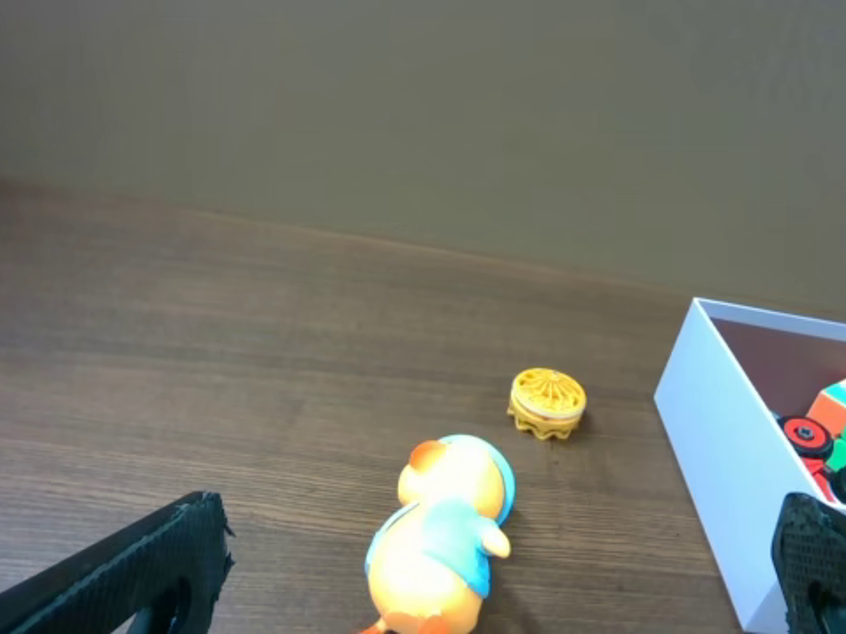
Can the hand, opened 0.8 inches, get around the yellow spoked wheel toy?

No.

